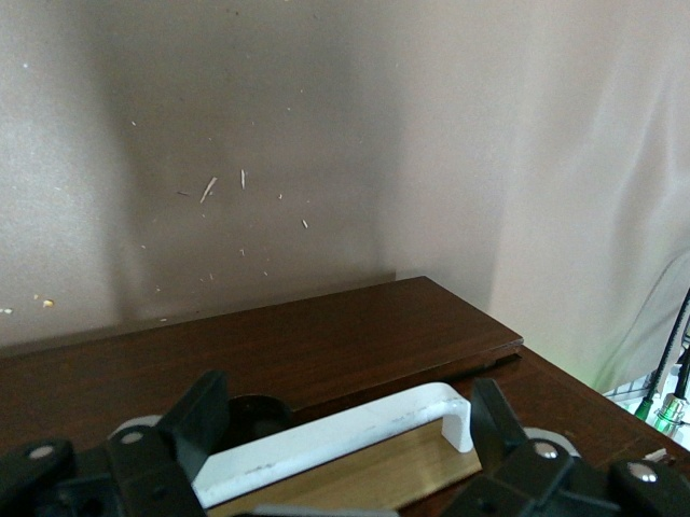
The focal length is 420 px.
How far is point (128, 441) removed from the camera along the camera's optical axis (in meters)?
0.112

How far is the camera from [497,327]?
262 mm

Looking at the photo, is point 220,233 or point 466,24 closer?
point 220,233

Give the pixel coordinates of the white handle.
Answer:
(334, 437)

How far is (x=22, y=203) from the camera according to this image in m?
0.208

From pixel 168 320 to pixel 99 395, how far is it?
0.073 meters

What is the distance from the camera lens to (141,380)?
205 mm

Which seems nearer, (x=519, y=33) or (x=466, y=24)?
(x=466, y=24)

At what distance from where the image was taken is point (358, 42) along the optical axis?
256 mm

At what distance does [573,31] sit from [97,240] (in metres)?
0.373

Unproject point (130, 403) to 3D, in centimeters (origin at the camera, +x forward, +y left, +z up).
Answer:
(18.9, 9.9, -6.4)

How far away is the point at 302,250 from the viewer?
0.941 ft

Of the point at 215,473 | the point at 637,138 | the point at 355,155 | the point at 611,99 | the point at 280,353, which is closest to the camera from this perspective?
the point at 215,473

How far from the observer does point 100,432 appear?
0.172 m

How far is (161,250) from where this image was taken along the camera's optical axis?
24.5 centimetres

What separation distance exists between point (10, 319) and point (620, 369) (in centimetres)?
65.6

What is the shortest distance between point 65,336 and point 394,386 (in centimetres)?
18.9

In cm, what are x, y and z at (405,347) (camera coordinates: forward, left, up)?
(23.9, -3.3, -4.8)
